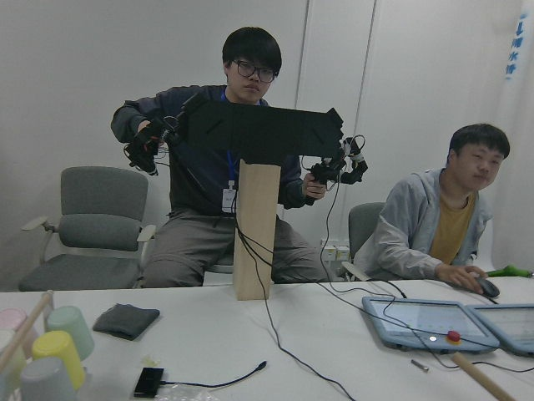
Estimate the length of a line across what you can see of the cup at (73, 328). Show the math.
True size ≈ 10.1 cm
Opposite edges: (53, 311), (93, 346)
Size in pixels = √((93 - 53)² + (346 - 311)²) = 53 px
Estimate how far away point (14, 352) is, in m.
0.57
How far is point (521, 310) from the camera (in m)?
1.16
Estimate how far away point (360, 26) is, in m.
2.35
